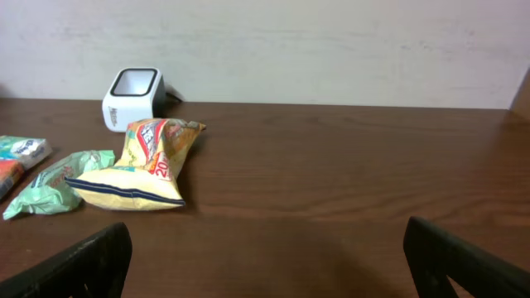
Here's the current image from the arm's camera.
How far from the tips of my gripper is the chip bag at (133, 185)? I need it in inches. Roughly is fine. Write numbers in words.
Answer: Nine inches
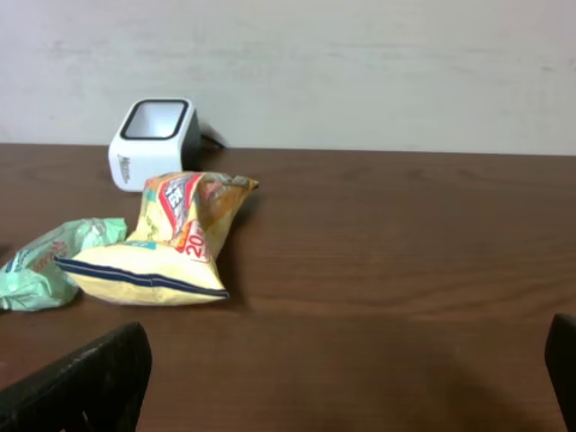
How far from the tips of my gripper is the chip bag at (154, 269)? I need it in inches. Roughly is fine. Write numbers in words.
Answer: Nine inches
